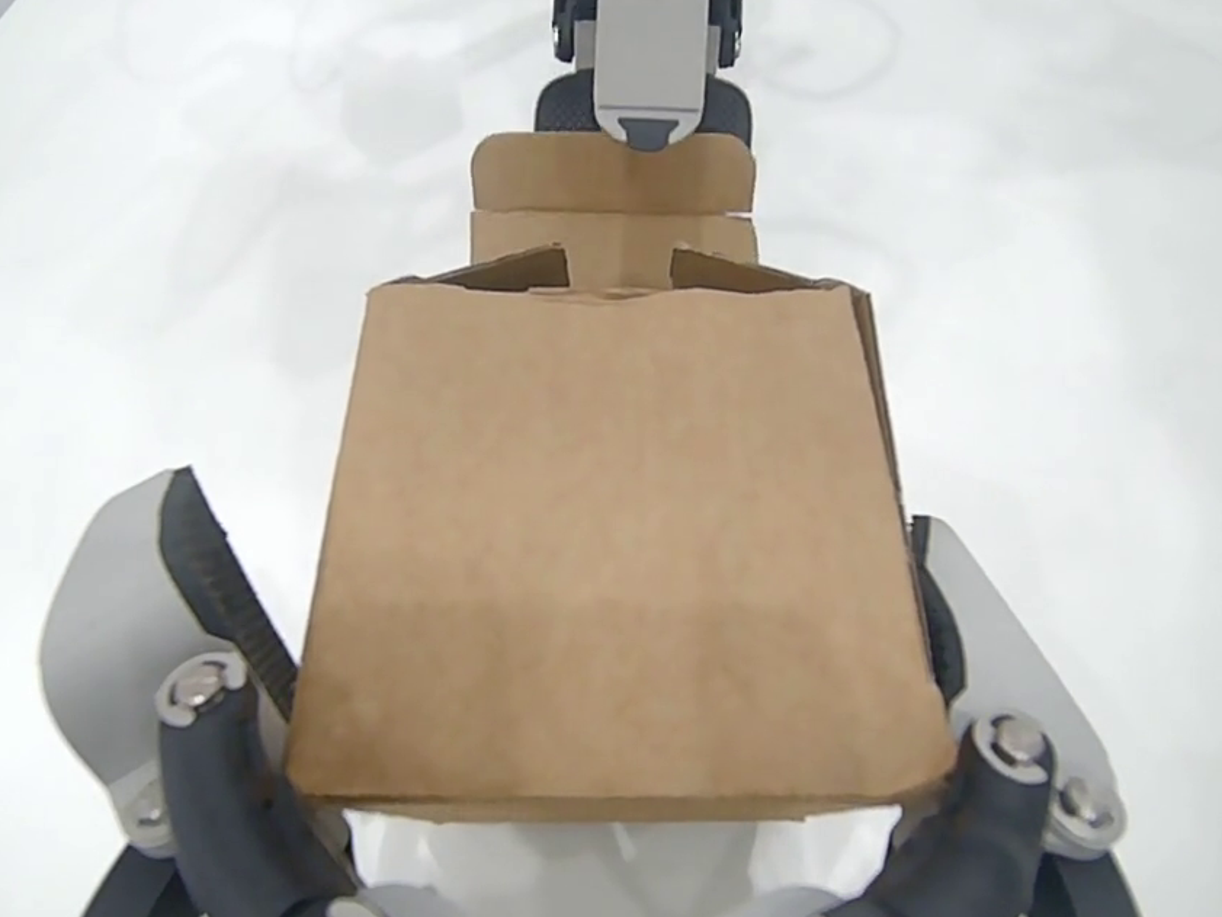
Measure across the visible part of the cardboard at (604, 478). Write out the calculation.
True size ~ 8.1 cm
Edge pixels: (334, 478), (897, 478)
Apparent size = 897 - 334 = 563 px
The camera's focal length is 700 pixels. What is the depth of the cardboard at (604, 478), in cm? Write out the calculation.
Distance = focal length * true size / apparent size = 700 * 8.1 / 563 = 10.1 cm
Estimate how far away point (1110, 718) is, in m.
0.16
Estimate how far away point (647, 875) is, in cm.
15.0
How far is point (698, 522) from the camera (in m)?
0.10
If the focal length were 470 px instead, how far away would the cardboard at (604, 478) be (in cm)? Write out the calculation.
Distance = focal length * true size / apparent size = 470 * 8.1 / 563 = 6.8 cm
